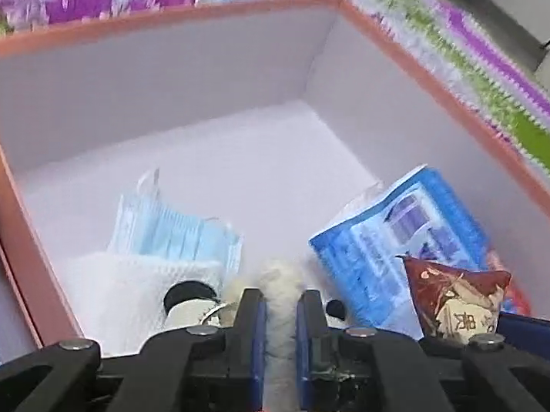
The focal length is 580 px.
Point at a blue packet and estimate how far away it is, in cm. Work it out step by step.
Location: (398, 232)
Endpoints: (342, 301), (472, 216)
Span in the image = √((472 − 342)² + (301 − 216)²) = 155 px
True span ≈ 10.4 cm
Distance = focal length × true span / span in the image = 580 × 10.4 / 155 = 38.9 cm
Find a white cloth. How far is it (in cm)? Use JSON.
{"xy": [143, 295], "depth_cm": 32.8}
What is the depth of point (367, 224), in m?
0.396
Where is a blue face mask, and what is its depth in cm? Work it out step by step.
Location: (176, 229)
Endpoints: (118, 208), (238, 234)
Span in the image = √((238 − 118)² + (234 − 208)²) = 123 px
True span ≈ 8.4 cm
Distance = focal length × true span / span in the image = 580 × 8.4 / 123 = 39.6 cm
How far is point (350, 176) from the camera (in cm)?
49.1
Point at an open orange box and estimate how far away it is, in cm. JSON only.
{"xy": [159, 25], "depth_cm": 38.0}
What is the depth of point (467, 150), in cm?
40.6
